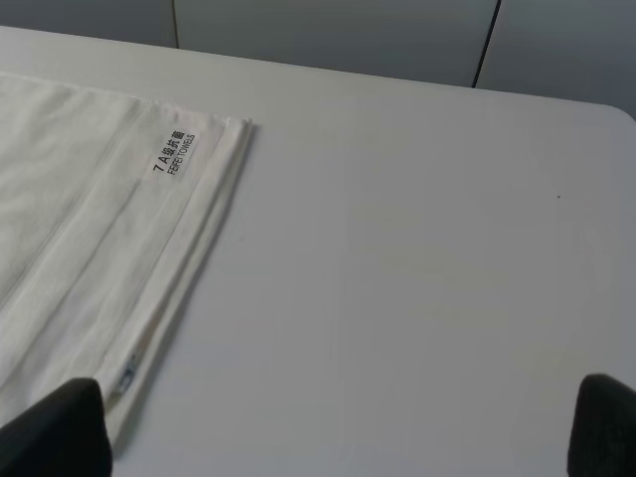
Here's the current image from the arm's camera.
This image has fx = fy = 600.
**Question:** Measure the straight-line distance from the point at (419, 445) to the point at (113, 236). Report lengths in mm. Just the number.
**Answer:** 270

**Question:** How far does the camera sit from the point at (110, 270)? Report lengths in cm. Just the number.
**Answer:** 44.3

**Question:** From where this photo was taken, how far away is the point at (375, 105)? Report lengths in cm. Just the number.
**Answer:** 60.4

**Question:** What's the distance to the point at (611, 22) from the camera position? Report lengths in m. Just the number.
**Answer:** 0.685

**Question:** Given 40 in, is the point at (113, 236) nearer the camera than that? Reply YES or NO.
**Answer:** YES.

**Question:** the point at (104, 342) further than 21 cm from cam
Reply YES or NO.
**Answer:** YES.

